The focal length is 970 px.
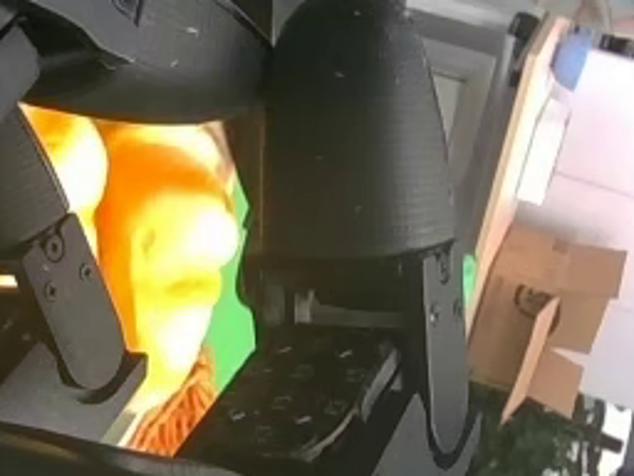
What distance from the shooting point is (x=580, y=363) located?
8.571ft

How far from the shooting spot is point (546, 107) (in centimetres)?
229.9

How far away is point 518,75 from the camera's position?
2199mm

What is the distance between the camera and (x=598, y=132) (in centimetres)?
244.0

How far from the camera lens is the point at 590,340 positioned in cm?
254.1

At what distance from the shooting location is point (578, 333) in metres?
2.502
